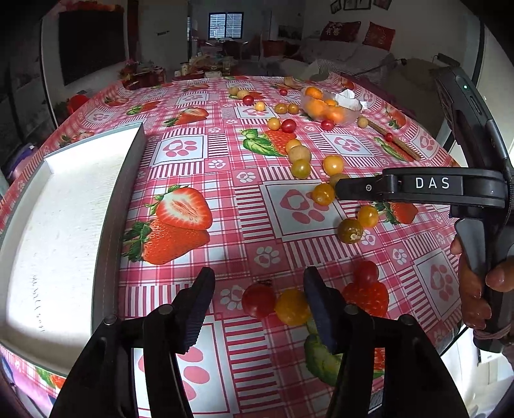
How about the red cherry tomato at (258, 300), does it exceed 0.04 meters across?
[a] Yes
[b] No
b
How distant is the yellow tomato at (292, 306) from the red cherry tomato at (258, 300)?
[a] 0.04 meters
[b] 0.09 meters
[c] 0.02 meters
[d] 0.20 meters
c
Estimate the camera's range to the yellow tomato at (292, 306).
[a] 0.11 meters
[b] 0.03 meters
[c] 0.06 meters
a
